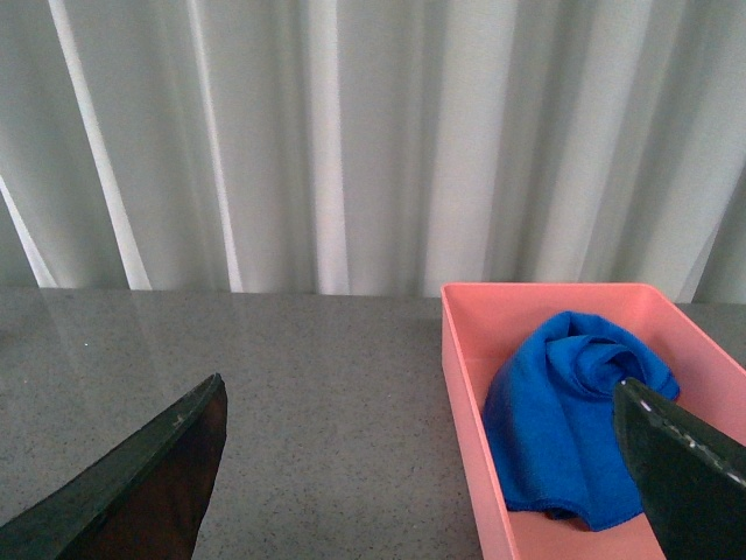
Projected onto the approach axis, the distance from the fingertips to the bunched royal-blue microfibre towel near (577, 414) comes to 8.9 inches.
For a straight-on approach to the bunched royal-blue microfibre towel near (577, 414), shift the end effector 6.9 inches right and 9.4 inches down.
